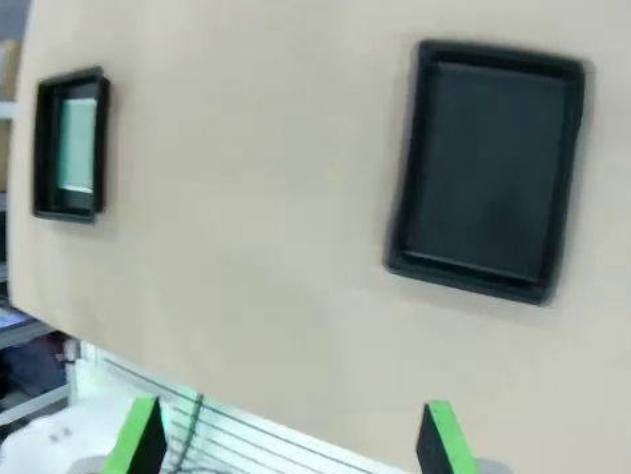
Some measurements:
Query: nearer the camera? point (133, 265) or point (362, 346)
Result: That would be point (362, 346).
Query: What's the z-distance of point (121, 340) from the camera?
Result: It's about 0.565m away.
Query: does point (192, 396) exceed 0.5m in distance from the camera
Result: Yes.
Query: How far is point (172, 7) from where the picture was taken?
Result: It's about 0.481m away.
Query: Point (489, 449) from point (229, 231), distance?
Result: Straight line: 0.331m.
